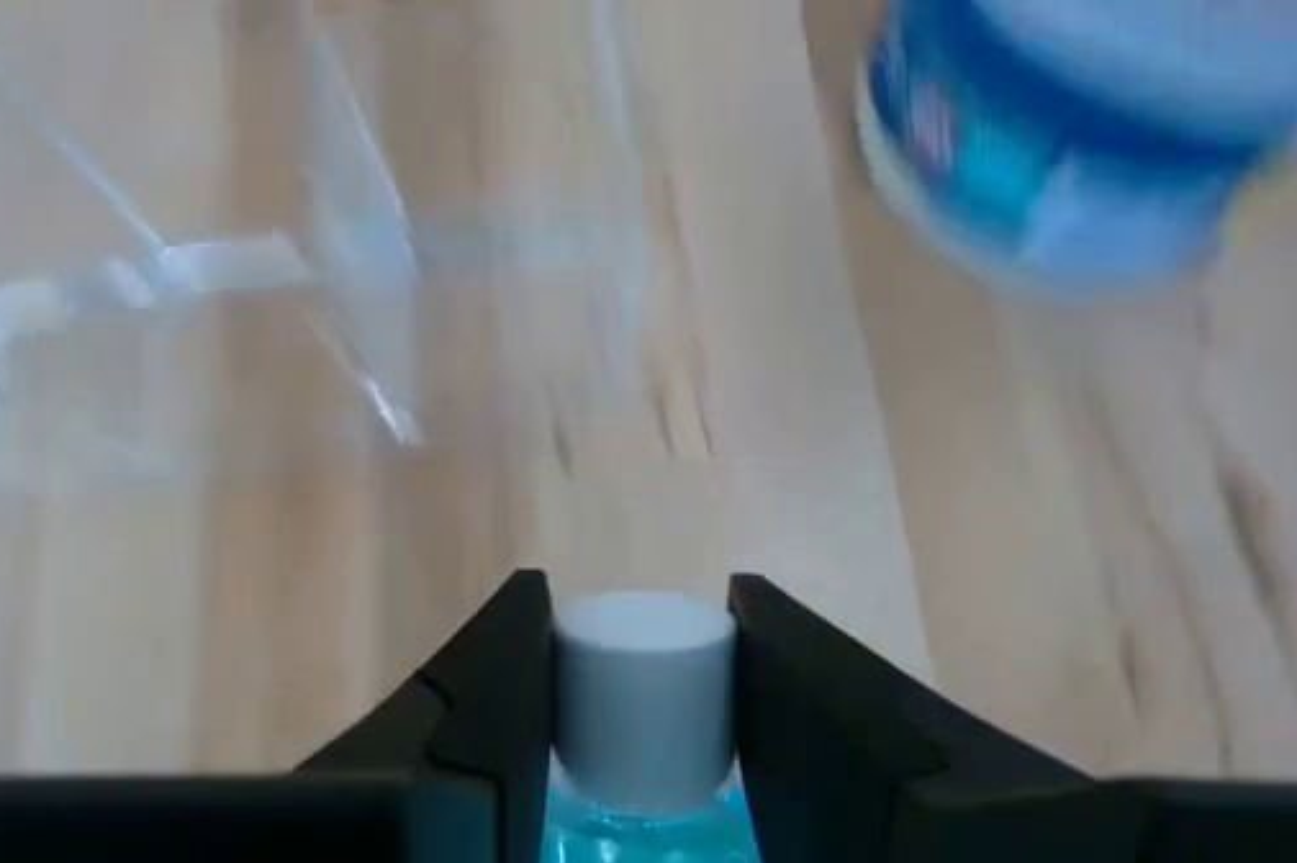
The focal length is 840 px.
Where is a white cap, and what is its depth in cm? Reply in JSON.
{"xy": [643, 671], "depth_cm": 8.9}
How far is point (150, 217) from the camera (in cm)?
24.3
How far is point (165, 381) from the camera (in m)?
0.227
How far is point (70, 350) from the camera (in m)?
0.232
